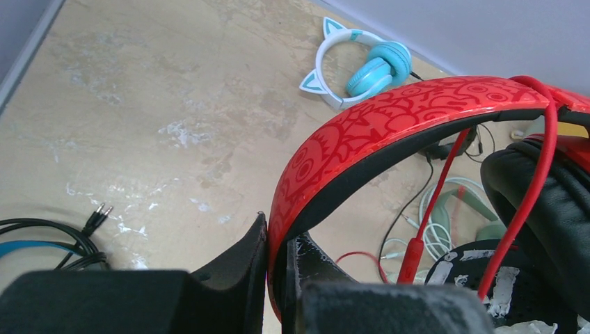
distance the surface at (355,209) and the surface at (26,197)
Around 49.9 cm, point to point.
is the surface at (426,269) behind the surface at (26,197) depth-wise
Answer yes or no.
yes
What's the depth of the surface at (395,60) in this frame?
About 55.3 cm from the camera.
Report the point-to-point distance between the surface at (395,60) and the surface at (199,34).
That's roughly 35.4 cm.
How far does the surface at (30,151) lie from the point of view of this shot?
Roughly 40.4 cm.
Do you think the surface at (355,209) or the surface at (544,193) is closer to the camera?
It's the surface at (544,193).
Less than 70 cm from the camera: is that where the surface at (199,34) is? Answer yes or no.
yes
